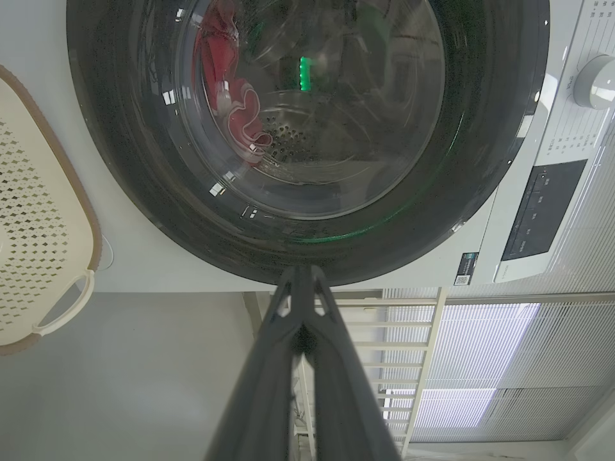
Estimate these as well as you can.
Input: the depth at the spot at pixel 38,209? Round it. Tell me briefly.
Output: 0.42 m, roughly.
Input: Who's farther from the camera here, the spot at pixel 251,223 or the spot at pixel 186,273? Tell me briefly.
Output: I think the spot at pixel 186,273.
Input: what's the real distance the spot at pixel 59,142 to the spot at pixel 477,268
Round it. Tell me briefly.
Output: About 0.61 m apart.
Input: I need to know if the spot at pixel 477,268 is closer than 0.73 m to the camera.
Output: Yes
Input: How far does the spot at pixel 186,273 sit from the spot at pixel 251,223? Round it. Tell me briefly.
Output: About 0.18 m, straight-line.
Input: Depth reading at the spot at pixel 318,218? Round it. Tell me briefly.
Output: The camera is 0.41 m from the spot at pixel 318,218.
